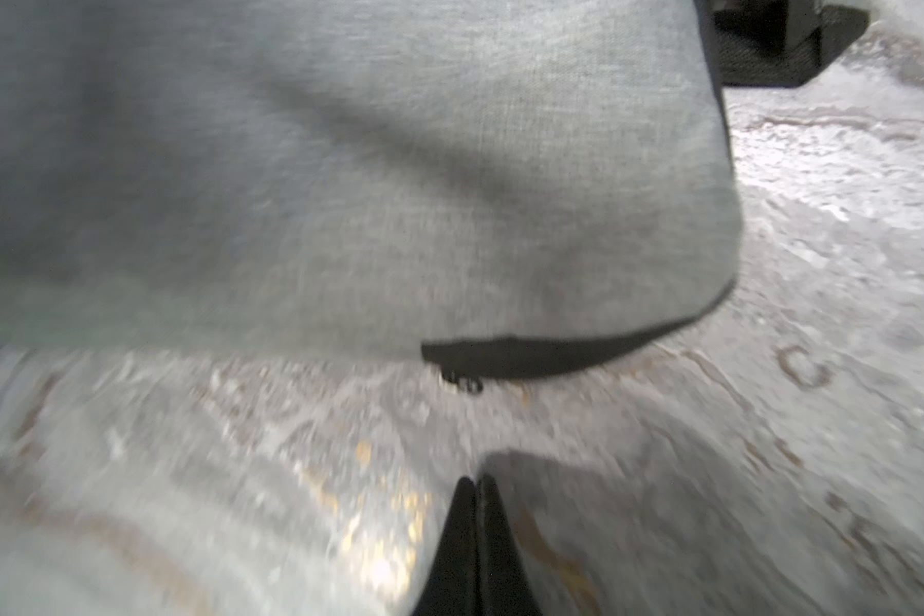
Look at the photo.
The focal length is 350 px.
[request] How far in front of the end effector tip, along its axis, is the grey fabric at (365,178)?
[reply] Around 55 millimeters.
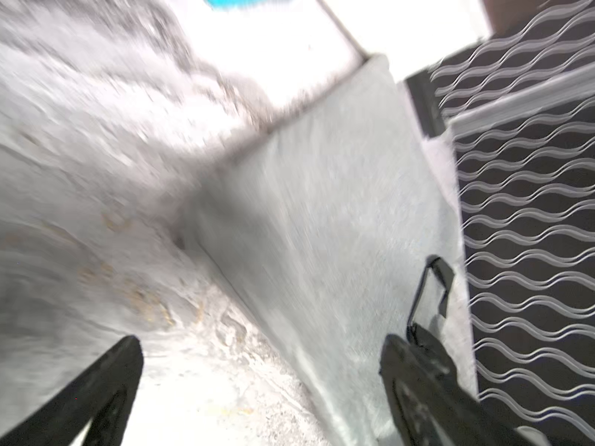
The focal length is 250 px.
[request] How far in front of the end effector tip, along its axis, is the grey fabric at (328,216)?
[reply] Around 128 millimeters.
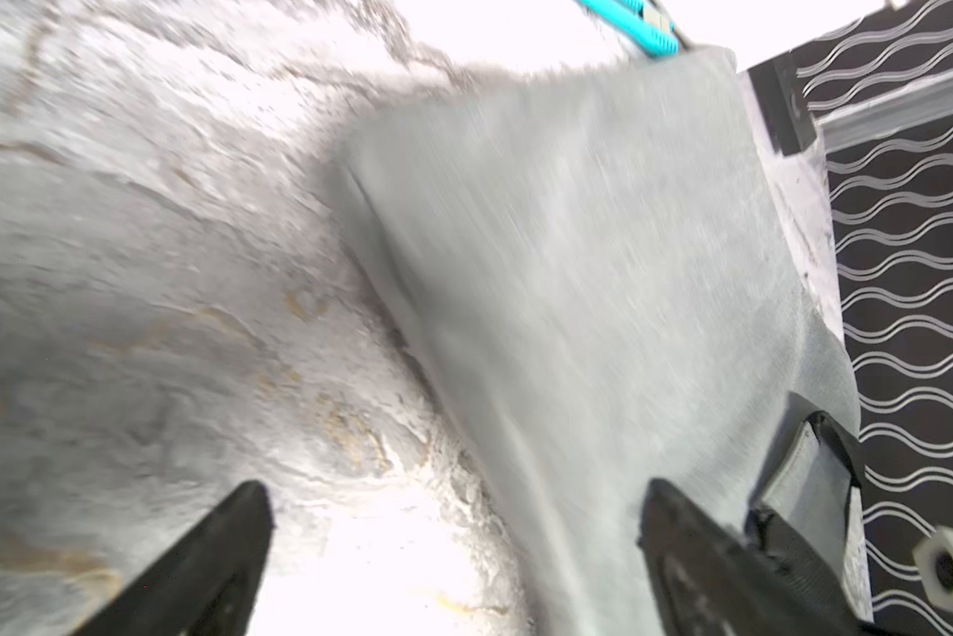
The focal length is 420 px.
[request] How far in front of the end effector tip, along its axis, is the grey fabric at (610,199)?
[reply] Around 163 millimeters.
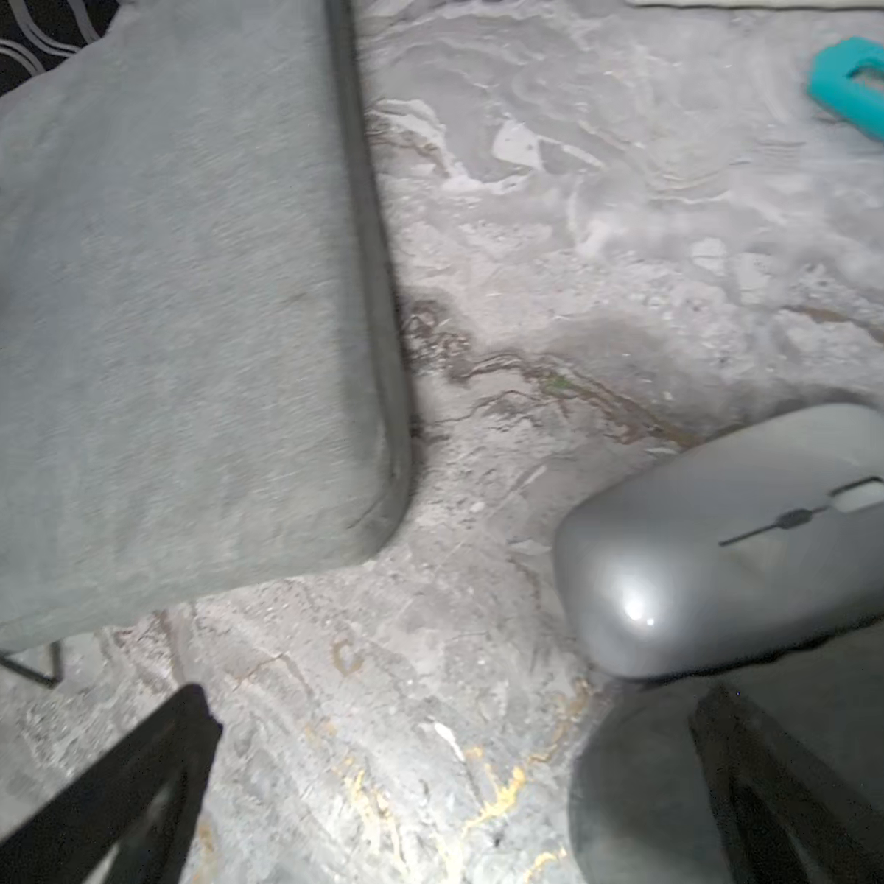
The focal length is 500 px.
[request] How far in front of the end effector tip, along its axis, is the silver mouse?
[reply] Around 50 millimeters.
